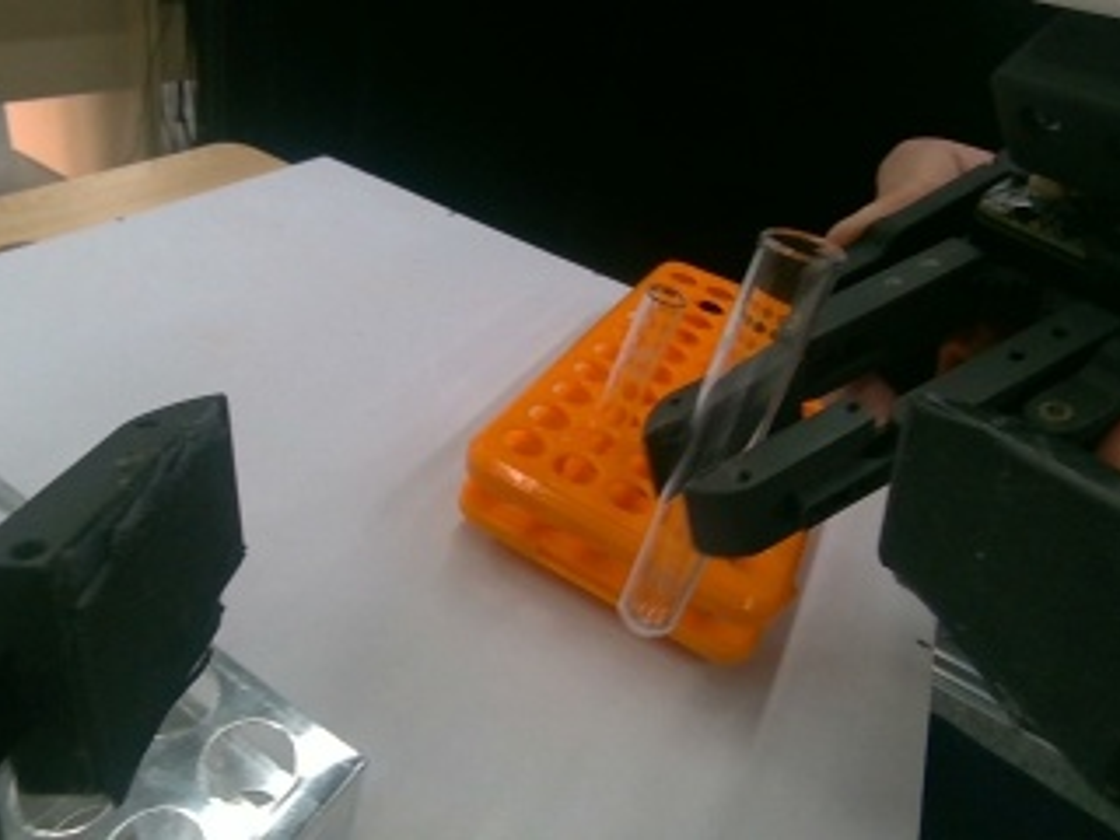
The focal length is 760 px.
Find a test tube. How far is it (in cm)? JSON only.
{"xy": [796, 260], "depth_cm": 13.7}
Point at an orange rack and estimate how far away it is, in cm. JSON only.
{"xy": [558, 484], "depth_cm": 27.7}
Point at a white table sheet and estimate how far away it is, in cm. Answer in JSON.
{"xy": [306, 292], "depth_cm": 44.5}
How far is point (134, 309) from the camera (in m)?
0.40
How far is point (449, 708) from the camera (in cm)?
25.2
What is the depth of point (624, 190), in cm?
110.6
